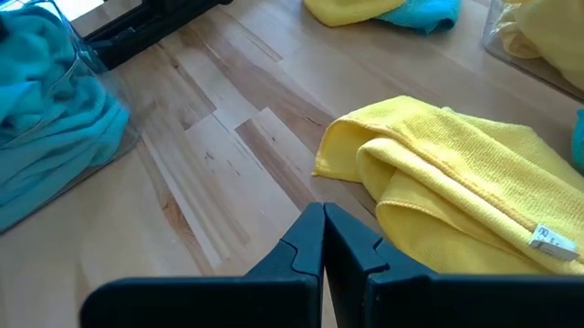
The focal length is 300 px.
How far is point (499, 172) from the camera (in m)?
0.217
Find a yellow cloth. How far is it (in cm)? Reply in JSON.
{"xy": [467, 180], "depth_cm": 21.2}
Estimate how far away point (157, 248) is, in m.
0.269
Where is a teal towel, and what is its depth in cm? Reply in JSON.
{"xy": [429, 16], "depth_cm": 30.7}
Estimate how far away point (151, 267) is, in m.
0.262
